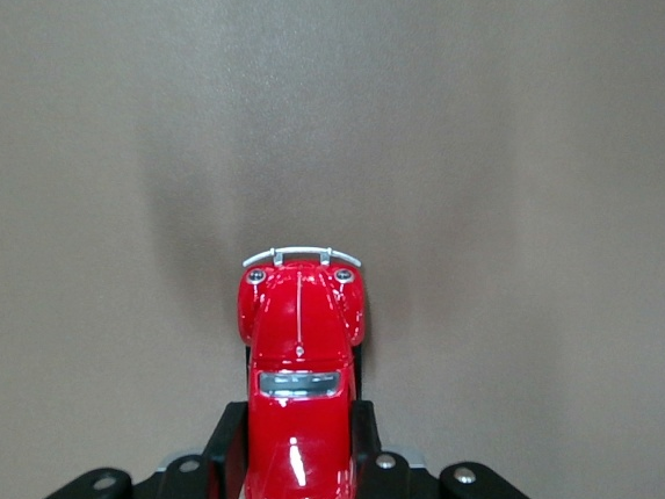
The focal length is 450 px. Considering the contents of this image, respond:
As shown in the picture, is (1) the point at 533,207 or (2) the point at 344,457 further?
(1) the point at 533,207

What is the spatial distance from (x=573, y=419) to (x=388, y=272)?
3.81 inches

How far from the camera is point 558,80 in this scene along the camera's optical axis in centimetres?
16.8

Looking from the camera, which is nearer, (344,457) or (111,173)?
(344,457)

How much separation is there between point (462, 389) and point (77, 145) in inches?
6.93

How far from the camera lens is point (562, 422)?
0.18m

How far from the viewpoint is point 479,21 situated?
166 mm

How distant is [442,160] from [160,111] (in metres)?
0.11

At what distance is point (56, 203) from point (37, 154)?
19 millimetres

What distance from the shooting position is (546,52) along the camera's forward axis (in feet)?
0.55

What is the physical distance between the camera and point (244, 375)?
0.18 m

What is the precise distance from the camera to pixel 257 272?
0.15m

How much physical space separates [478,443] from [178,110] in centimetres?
17.6

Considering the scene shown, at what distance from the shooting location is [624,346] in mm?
177

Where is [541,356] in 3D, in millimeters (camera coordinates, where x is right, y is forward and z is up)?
(83, 177, -43)

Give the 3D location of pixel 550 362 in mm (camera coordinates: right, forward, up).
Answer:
(87, 177, -45)

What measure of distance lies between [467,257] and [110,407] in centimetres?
15.3

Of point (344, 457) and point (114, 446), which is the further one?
point (114, 446)

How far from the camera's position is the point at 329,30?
16.5 centimetres

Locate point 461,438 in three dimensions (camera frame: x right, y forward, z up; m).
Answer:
(0.052, 0.180, -0.076)

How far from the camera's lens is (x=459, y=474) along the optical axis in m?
0.11
